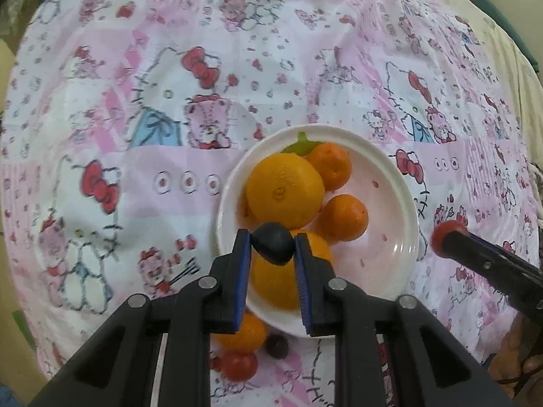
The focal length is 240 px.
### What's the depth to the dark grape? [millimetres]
108

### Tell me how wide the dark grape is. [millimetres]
22

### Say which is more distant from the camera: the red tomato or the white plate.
white plate

